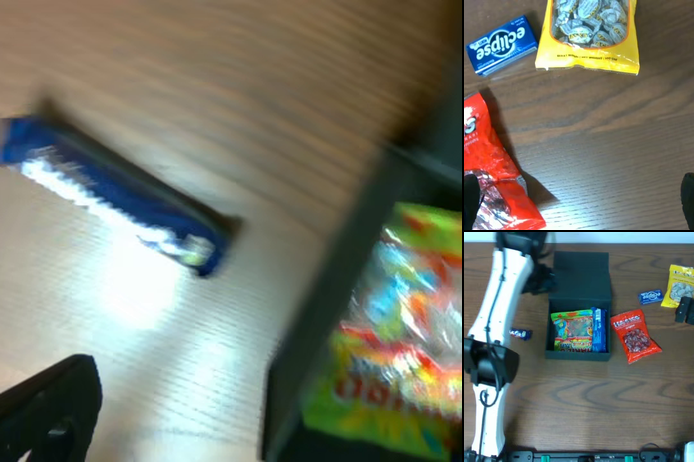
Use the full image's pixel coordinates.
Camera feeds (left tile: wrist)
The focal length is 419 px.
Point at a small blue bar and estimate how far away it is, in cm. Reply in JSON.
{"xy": [112, 197], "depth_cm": 23.8}
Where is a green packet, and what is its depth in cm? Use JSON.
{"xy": [457, 322], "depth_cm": 25.8}
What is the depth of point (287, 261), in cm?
27.4
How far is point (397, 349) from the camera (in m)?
0.272
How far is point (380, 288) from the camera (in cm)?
25.9
